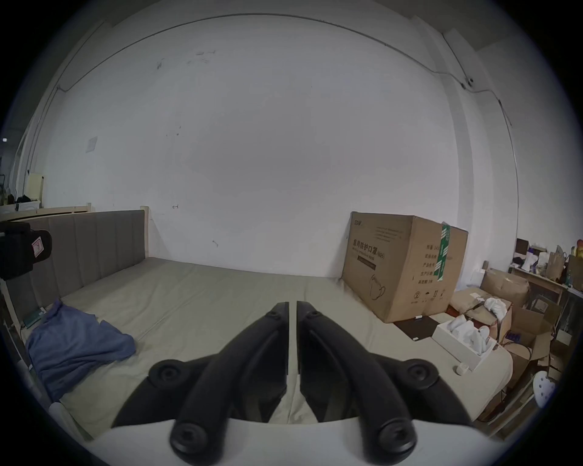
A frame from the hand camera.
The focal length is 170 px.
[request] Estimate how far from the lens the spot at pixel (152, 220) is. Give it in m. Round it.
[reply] I'd say 1.02 m.
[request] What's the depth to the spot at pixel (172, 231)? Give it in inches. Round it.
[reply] Its depth is about 41 in.
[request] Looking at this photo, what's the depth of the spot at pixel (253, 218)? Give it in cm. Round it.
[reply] About 112 cm from the camera.
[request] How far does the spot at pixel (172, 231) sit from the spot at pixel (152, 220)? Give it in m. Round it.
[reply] ~0.21 m
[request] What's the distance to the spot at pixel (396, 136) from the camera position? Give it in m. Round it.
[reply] 1.12 m or so.
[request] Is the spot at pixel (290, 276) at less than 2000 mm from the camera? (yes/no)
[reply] Yes
